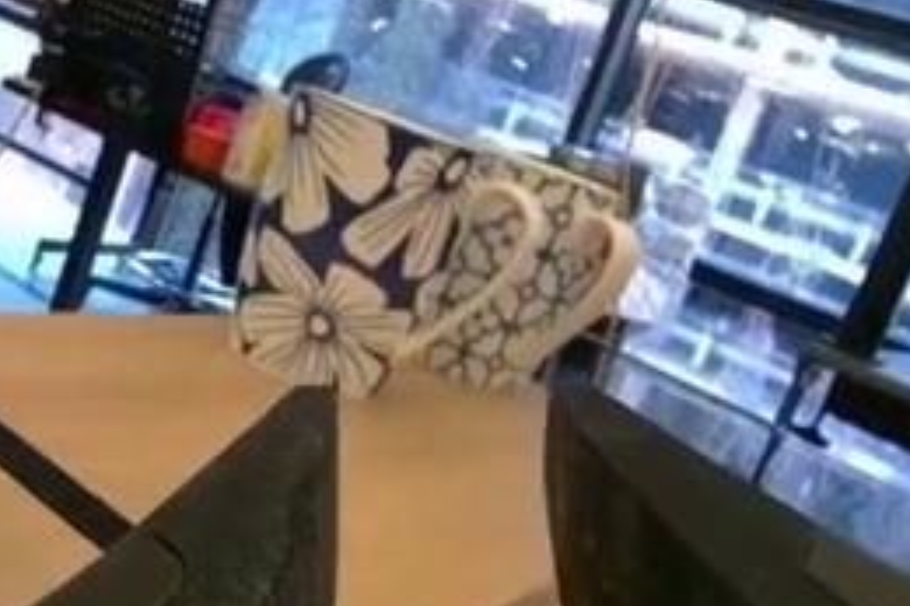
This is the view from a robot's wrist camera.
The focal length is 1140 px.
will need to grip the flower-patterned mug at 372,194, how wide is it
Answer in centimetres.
9.9
